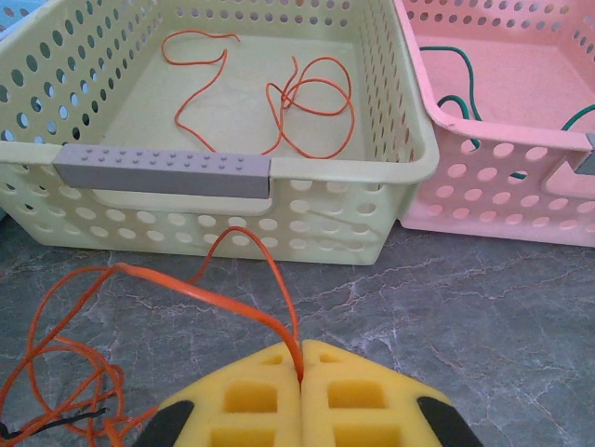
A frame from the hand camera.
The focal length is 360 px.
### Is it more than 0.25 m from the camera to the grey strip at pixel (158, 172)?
no

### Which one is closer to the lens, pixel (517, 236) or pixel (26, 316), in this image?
pixel (26, 316)

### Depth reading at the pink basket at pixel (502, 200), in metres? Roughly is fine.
0.18 m

